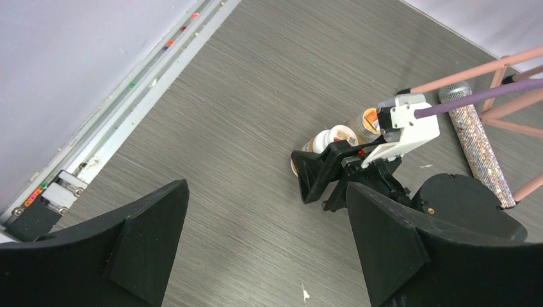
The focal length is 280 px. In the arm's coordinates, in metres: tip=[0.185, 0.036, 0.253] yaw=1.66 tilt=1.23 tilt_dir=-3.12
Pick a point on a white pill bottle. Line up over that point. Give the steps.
White pill bottle: at (340, 133)
Going straight down, the gripper lands at: (231, 227)
Gap right in the image ~ 0.116 m
Gap up in the image ~ 0.102 m
Image right, in the arm's axes = (cos(yaw), sin(yaw)) = (cos(1.66), sin(1.66)) = (-0.089, 0.996)
Image up, in the arm's axes = (-sin(yaw), cos(yaw)) = (-0.996, -0.089)
Move = gap right * image right + gap up * image up = 0.116 * (-0.089, 0.996) + 0.102 * (-0.996, -0.089) = (-0.112, 0.106) m
Target = tip + move = (0.185, 0.036) + (-0.112, 0.106) = (0.073, 0.142) m
Length of the move = sqrt((-0.112)**2 + 0.106**2) = 0.154 m
Lined up already (within 0.02 m)? 0.154 >= 0.02, so no
